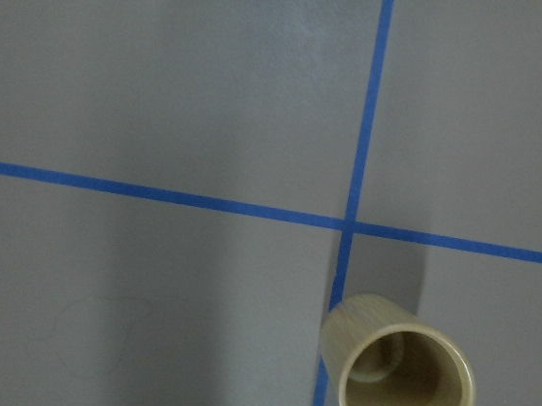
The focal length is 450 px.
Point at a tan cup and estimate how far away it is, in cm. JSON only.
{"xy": [402, 381], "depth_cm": 36.0}
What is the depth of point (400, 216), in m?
0.39
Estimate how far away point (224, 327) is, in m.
0.38
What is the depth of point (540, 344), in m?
0.40
